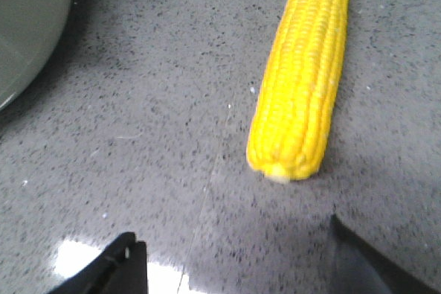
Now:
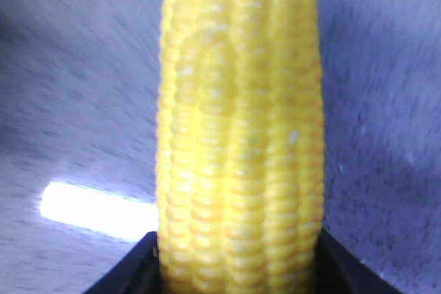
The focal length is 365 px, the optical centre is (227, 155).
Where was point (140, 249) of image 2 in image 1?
on the gripper
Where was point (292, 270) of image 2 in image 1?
moved
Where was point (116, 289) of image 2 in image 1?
on the gripper
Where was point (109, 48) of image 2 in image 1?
out of view
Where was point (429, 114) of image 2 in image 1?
[425, 24]
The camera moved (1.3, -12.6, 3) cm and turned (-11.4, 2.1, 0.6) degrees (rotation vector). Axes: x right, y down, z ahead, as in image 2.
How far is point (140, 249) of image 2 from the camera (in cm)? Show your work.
Match in image 1: it moves with the camera, so can't triangulate
Depth by eye ≈ 9.8 cm
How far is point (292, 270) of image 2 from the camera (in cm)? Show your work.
Match in image 1: it moved, so can't triangulate
Depth by eye ≈ 8.8 cm
